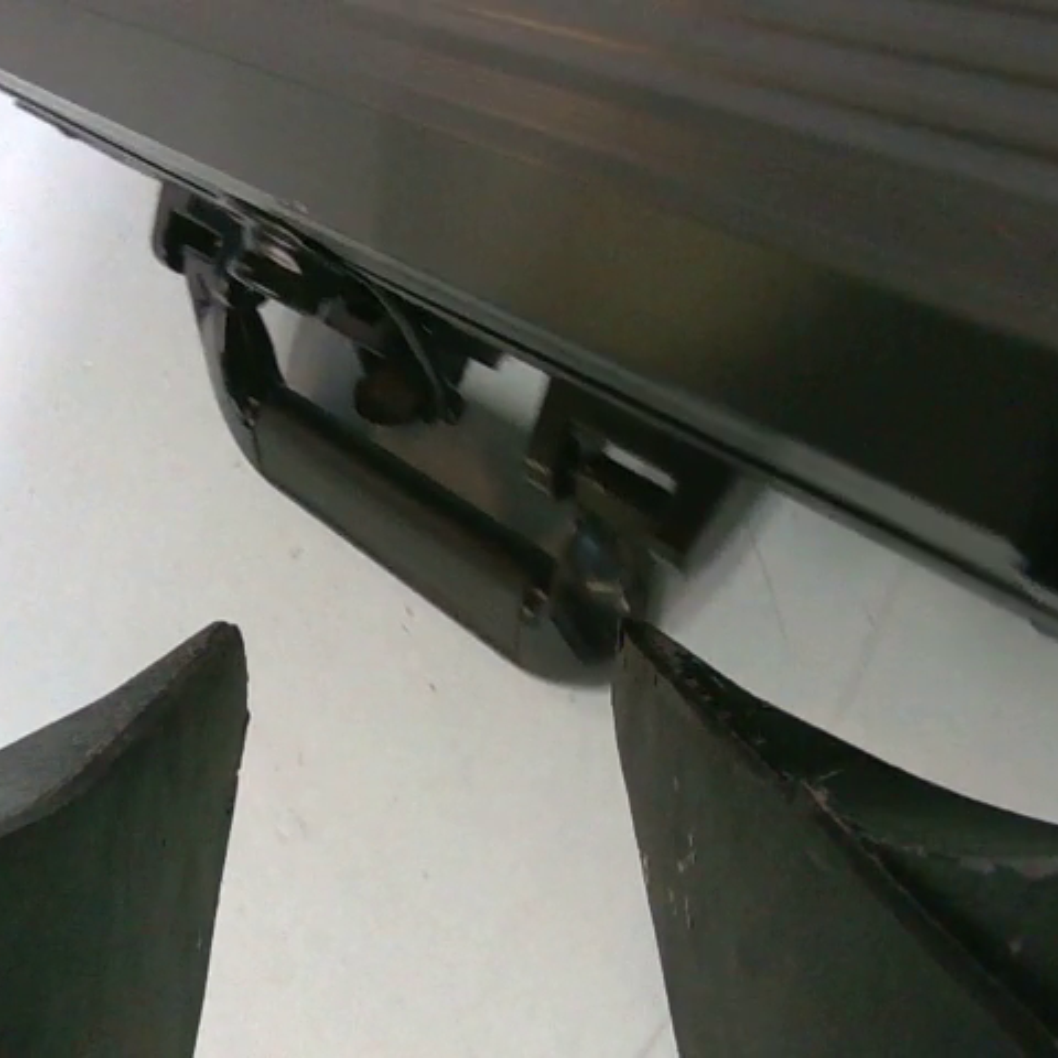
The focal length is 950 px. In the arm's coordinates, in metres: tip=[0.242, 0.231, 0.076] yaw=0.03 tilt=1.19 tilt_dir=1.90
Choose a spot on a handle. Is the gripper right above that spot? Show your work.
Handle: at (395, 494)
Spot straight below the gripper: (570, 660)
Error right in the picture ≈ -0.036 m
Error up in the picture ≈ 0.037 m
Picture right, in the arm's axes = (cos(yaw), sin(yaw)) = (cos(0.03), sin(0.03)) = (1.000, 0.030)
Picture up, in the arm's axes = (-sin(yaw), cos(yaw)) = (-0.030, 1.000)
Move = error right × picture right + error up × picture up = -0.036 × (1.000, 0.030) + 0.037 × (-0.030, 1.000) = (-0.037, 0.036) m
New position = tip + move = (0.242, 0.231) + (-0.037, 0.036) = (0.205, 0.267) m
Distance to move = √((-0.037)² + 0.036²) = 0.052 m
Lined up (within 0.02 m)? 0.052 ≥ 0.02, so no
